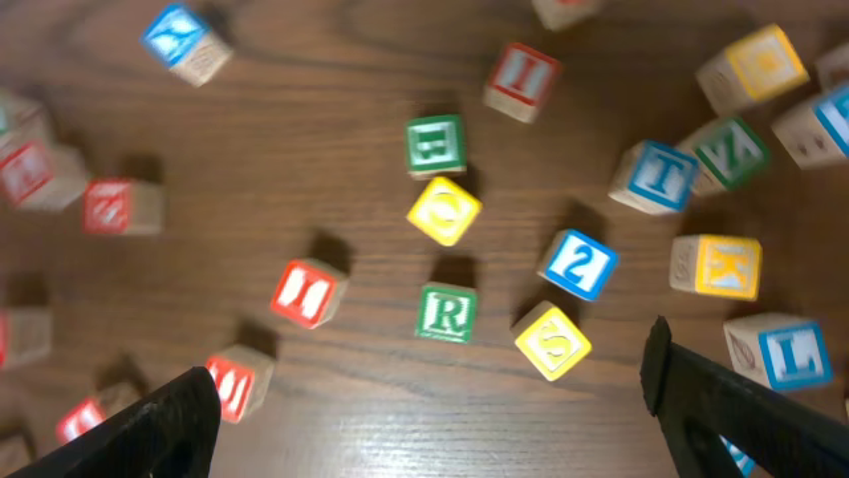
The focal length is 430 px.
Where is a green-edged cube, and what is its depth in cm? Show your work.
Position in the image: (449, 300)
Edge pixels: (419, 308), (474, 317)
Apparent size = sqrt((474 - 419)**2 + (317 - 308)**2) = 56 px
Actual size ~ 3.0 cm
Distance from the camera = focal length * actual size / apparent size = 430 * 3.0 / 56 = 23.0 cm
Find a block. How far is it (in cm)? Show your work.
Position in the image: (446, 207)
Edge pixels: (422, 195), (467, 228)
Apparent size = sqrt((467 - 422)**2 + (228 - 195)**2) = 56 px
Actual size ~ 3.1 cm
Distance from the camera = focal length * actual size / apparent size = 430 * 3.1 / 56 = 23.8 cm
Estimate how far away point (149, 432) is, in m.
0.071
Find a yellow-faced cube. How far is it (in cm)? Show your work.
Position in the image: (552, 343)
Edge pixels: (528, 359), (571, 321)
Apparent size = sqrt((571 - 528)**2 + (359 - 321)**2) = 57 px
Actual size ~ 3.1 cm
Distance from the camera = focal length * actual size / apparent size = 430 * 3.1 / 57 = 23.4 cm
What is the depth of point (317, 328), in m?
0.275
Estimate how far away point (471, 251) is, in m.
0.267
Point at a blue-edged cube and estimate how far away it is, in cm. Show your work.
Position in the image: (579, 263)
Edge pixels: (550, 248), (607, 280)
Apparent size = sqrt((607 - 550)**2 + (280 - 248)**2) = 65 px
Actual size ~ 3.4 cm
Distance from the camera = focal length * actual size / apparent size = 430 * 3.4 / 65 = 22.5 cm
